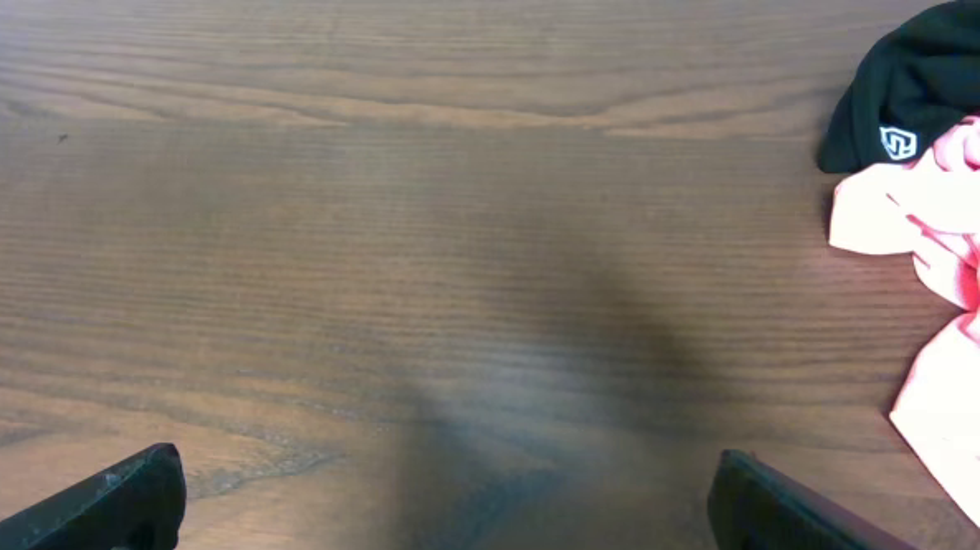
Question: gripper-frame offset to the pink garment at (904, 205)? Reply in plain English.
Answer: Should be 7.7 in to the right, 0.4 in up and 6.0 in forward.

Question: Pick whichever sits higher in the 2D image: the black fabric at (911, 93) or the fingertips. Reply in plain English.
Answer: In the 2D image, the black fabric at (911, 93) appears higher than the fingertips.

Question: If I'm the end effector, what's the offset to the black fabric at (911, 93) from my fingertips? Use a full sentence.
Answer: 8.3 in to the right, 2.1 in up and 7.4 in forward to get there.

